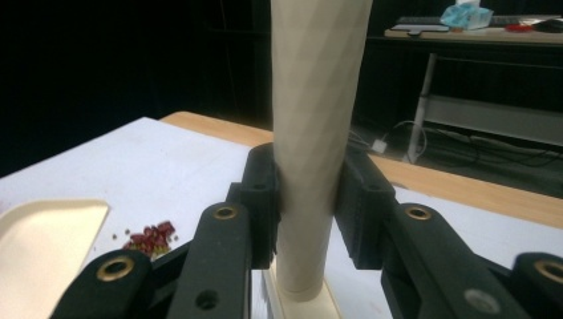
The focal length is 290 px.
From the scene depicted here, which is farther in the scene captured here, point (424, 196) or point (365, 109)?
point (365, 109)

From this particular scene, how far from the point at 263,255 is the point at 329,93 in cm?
4.9

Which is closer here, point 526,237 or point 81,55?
point 526,237

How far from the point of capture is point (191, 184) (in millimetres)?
422

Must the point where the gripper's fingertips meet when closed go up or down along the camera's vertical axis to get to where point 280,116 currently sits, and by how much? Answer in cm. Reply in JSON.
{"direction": "up", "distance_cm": 2.1}

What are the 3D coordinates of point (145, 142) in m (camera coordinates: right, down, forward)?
(-0.254, -0.033, 0.542)

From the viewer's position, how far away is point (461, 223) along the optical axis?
32.6cm

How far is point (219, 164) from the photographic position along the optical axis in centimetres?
46.6

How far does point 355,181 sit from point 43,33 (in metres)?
1.25

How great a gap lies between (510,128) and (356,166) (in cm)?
163.9

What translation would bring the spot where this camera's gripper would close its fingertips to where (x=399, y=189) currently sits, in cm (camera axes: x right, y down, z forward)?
(15.1, 3.1, 27.5)

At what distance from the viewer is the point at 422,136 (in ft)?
5.04

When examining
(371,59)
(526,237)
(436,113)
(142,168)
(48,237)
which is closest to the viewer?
(526,237)

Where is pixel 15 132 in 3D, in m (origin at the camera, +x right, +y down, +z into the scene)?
(-0.864, -0.092, 0.932)

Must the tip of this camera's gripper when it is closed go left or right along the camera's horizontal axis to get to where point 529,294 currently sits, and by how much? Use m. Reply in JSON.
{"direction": "right", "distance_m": 0.039}

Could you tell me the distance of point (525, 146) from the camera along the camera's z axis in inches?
62.32

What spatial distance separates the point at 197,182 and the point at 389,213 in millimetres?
379

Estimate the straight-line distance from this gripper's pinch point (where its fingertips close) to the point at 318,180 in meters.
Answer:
0.02

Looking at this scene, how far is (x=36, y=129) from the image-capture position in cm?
98.1

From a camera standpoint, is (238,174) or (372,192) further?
(238,174)

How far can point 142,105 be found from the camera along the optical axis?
1.32 meters

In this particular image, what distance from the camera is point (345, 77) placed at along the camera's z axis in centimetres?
7.4

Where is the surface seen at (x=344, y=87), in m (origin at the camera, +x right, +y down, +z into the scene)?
(0.017, -0.019, 0.075)

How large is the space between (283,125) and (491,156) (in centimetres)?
198.7

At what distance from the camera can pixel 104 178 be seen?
1.461 feet

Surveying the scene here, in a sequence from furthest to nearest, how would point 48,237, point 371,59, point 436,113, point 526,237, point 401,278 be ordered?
1. point 371,59
2. point 436,113
3. point 48,237
4. point 526,237
5. point 401,278

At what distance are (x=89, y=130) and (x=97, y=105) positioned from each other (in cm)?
10.5
